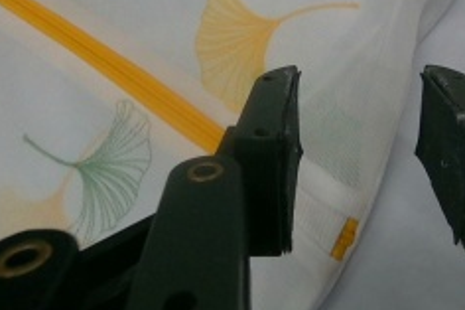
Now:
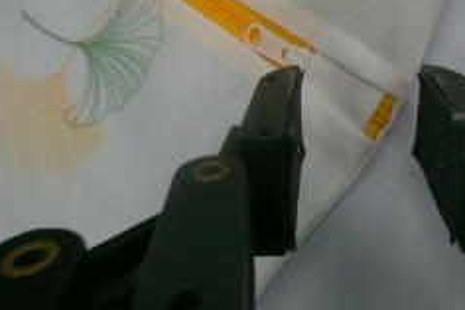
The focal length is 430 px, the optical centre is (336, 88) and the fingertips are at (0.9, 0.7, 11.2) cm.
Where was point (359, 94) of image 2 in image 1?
[325, 220]
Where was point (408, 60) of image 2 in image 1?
[368, 184]
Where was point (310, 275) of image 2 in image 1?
out of view
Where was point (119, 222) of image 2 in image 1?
out of view
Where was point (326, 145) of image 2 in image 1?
[301, 264]
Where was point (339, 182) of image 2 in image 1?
[312, 301]
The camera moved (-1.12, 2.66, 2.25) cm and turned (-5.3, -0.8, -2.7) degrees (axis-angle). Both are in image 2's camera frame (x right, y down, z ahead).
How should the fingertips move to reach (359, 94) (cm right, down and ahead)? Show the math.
In image 1: (325, 220)
Lens distortion: small
With the camera's turn undone = (325, 220) rotated by (5.3, 0.8, 2.7) degrees = (326, 177)
Shift in y = 177 - 94 = 83 px
Pixels from centre = 177 - 88 = 89 px
Depth = (focal length * move down - pixels from centre * move ahead) / shift = (430 * 2.66 - 89 * 2.25) / 83 = (1143.8 - 200.25) / 83 = 943.55 / 83 = 11.4 cm
Right of the camera = (x - centre x) * depth / focal length = (359 - 336) * 11.4 / 430 = 0.6 cm
Down from the camera = (y - centre y) * depth / focal length = (94 - 88) * 11.4 / 430 = 0.2 cm
Offset = (right, down, depth) - fingertips = (0.6, 0.2, 11.4) - (0.9, 0.7, 11.2) = (-0.3, -0.5, 0.2) cm
If I closed now, would that point be between the fingertips? yes
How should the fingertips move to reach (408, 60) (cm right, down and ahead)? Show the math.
In image 1: (368, 184)
Lens distortion: small
With the camera's turn undone = (368, 184) rotated by (5.3, 0.8, 2.7) degrees = (370, 145)
Shift in y = 145 - 60 = 85 px
Pixels from centre = 145 - 88 = 57 px
Depth = (focal length * move down - pixels from centre * move ahead) / shift = (430 * 2.66 - 57 * 2.25) / 85 = (1143.8 - 128.25) / 85 = 1015.55 / 85 = 11.9 cm
Right of the camera = (x - centre x) * depth / focal length = (408 - 336) * 11.9 / 430 = 2.0 cm
Down from the camera = (y - centre y) * depth / focal length = (60 - 88) * 11.9 / 430 = -0.8 cm
Offset = (right, down, depth) - fingertips = (2.0, -0.8, 11.9) - (0.9, 0.7, 11.2) = (1.1, -1.5, 0.7) cm
If I closed now, would that point be between the fingertips? maybe
